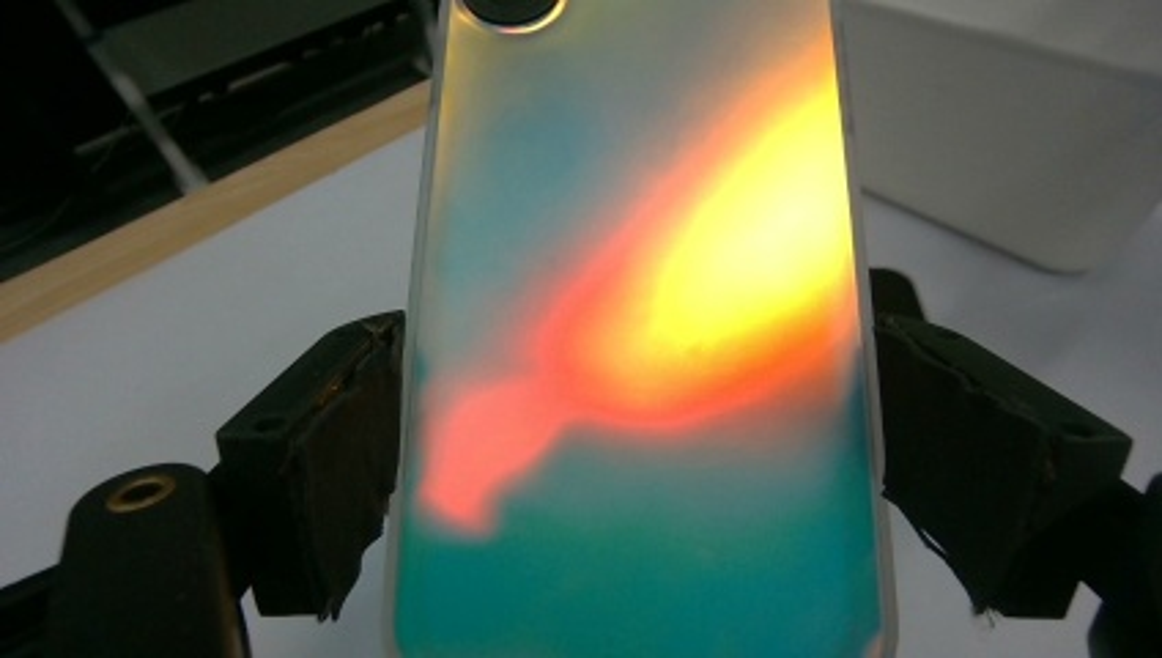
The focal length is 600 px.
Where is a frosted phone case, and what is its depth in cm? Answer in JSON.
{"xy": [639, 500], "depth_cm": 7.8}
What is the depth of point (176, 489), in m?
0.064
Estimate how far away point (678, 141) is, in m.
0.088
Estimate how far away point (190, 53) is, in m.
1.379
